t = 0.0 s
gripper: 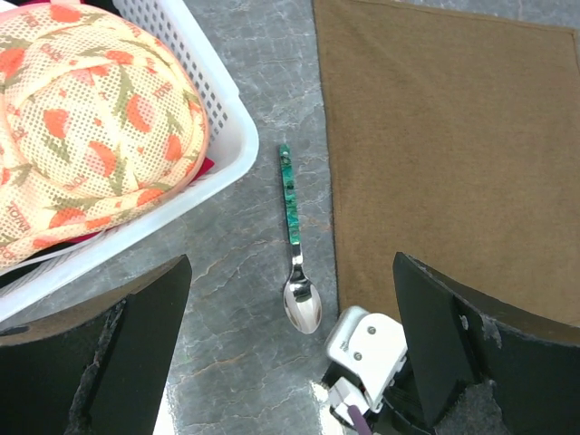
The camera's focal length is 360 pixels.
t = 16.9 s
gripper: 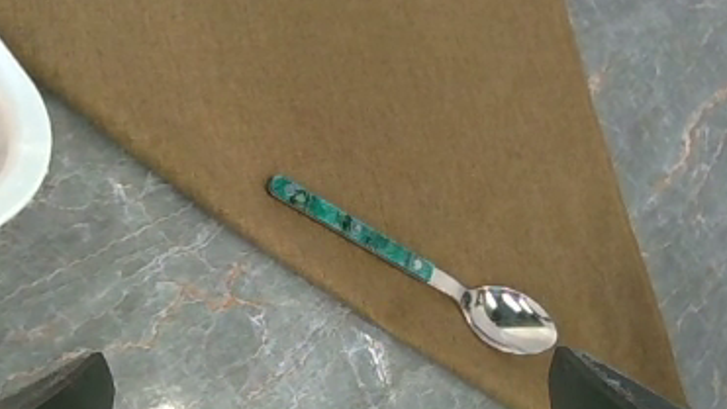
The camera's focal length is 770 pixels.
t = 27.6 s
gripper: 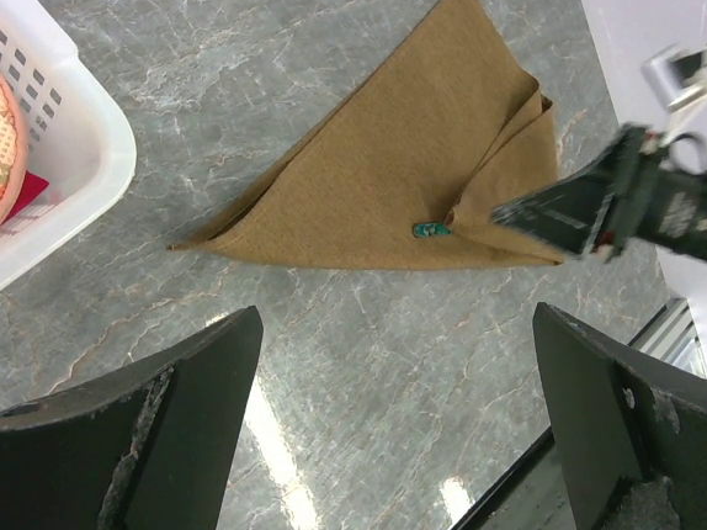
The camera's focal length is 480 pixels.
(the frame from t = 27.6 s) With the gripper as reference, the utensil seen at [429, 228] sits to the right.
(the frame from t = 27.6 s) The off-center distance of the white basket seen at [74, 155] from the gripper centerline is 16.3 cm to the left.
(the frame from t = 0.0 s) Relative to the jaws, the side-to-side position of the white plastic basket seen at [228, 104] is 5.5 cm to the left.
